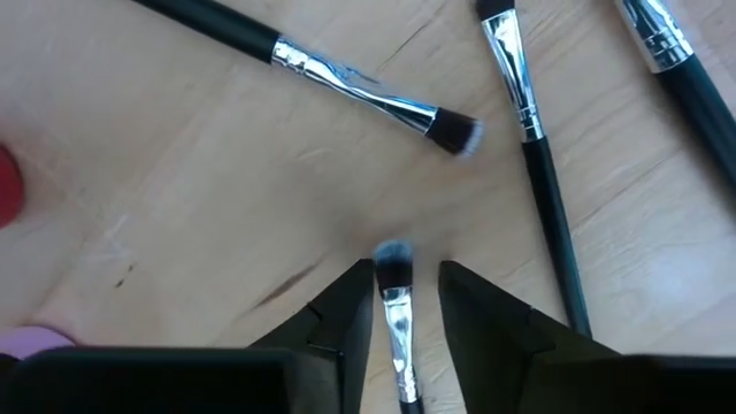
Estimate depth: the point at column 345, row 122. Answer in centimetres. ~9.8 cm
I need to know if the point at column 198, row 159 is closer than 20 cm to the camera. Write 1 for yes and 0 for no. 1
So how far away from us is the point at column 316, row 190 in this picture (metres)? ~0.105 m
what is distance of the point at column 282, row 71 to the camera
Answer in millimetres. ~95 mm
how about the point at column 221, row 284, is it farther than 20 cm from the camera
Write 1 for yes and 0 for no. 0
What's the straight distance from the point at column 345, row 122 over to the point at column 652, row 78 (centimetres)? ~7.7 cm
